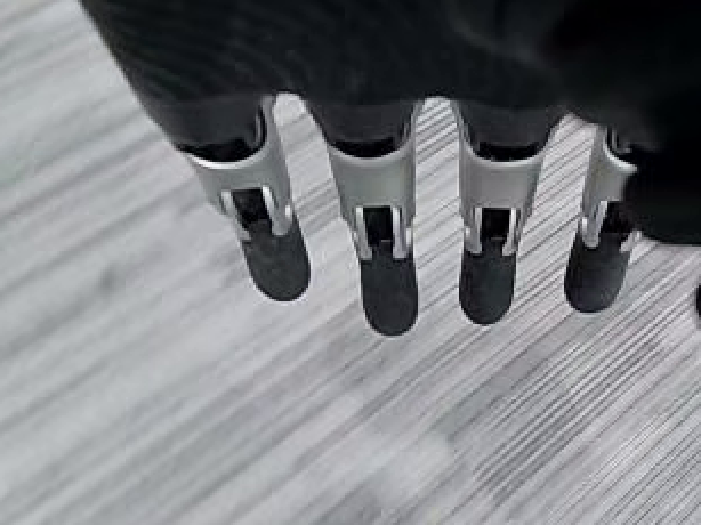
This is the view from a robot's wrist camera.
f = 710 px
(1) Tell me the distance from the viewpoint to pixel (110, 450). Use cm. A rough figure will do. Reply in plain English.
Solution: From where the picture was taken, pixel (110, 450) is about 55 cm away.
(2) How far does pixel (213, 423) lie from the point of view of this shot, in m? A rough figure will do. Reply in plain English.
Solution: From where the picture was taken, pixel (213, 423) is about 0.57 m away.
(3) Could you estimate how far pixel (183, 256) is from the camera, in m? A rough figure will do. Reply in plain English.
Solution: From where the picture was taken, pixel (183, 256) is about 0.62 m away.
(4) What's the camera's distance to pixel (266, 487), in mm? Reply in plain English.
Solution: The estimated depth of pixel (266, 487) from the camera is 558 mm.
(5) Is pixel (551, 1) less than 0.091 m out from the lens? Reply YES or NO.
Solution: YES
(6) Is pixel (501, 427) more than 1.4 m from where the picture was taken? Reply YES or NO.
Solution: NO
